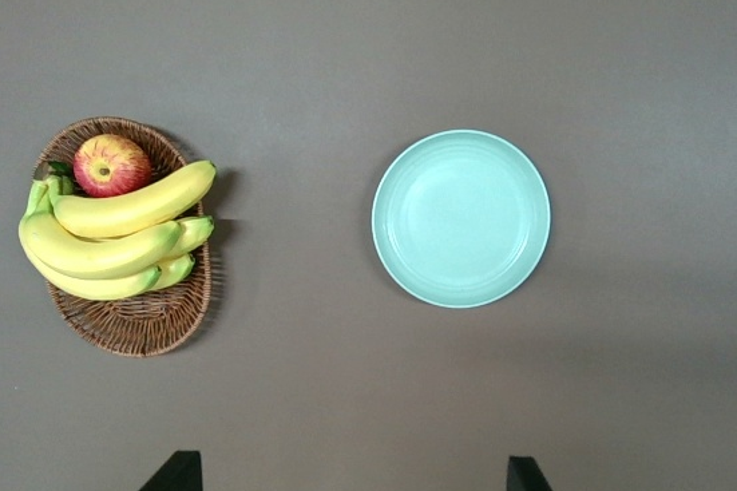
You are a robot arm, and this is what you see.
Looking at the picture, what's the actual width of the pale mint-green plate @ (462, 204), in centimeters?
19.7cm or so.
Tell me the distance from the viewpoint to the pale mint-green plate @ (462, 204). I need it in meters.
Approximately 0.595m.
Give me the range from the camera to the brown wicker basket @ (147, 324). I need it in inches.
Estimated at 25.2in.
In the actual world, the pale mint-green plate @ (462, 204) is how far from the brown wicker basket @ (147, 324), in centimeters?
It comes to 41.1cm.
